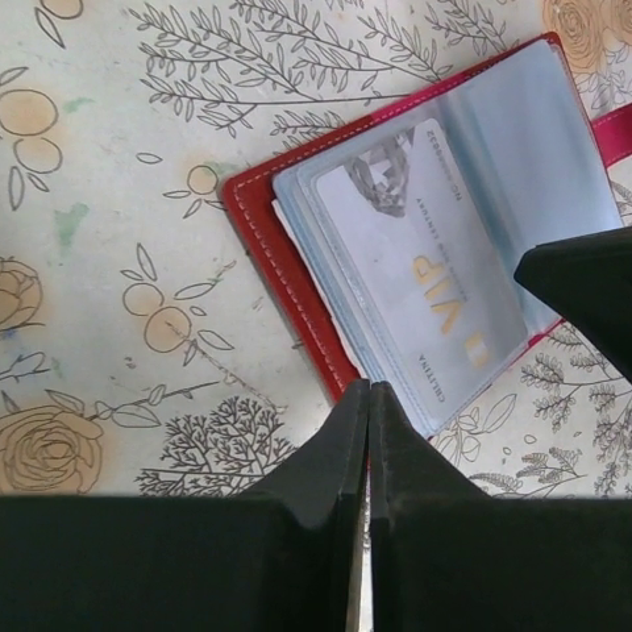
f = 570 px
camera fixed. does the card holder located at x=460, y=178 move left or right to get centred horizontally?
left
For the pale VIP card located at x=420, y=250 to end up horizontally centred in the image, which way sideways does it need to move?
left
